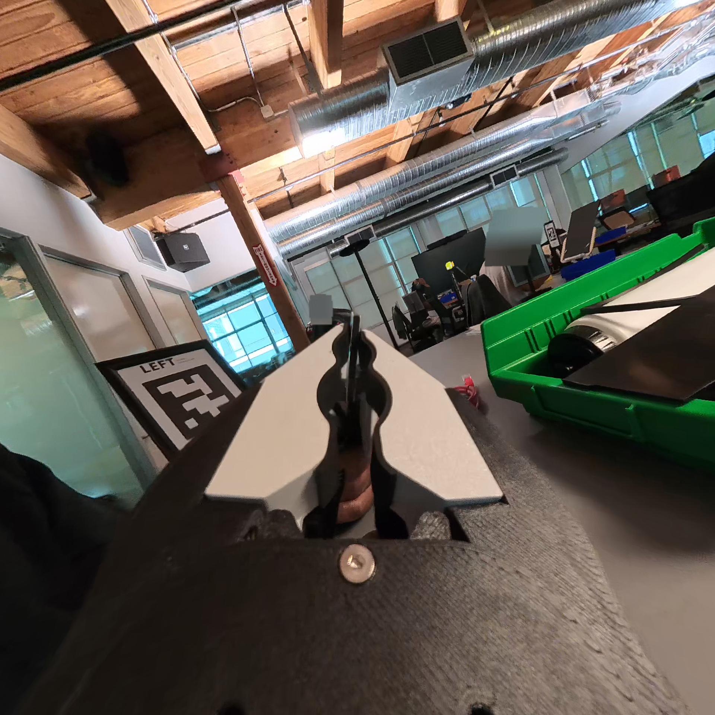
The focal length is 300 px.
The distance from the camera to the green bin at (588, 408) is 0.20 m.
The range from the camera to point (394, 132) is 4.07 m.
The segment joining point (183, 193) and the green bin at (588, 408) has a length of 3.70 m.
Seen from the camera, point (183, 193) lies at a depth of 2.95 m.
Comparing how far point (125, 95) and point (603, 556) are from the camera, the nearer is point (603, 556).
The range from the camera to point (280, 530) is 0.06 m.
From the lens, point (553, 23) is about 2.49 m away.
Seen from the camera, point (429, 454) lies at a depth of 0.07 m.
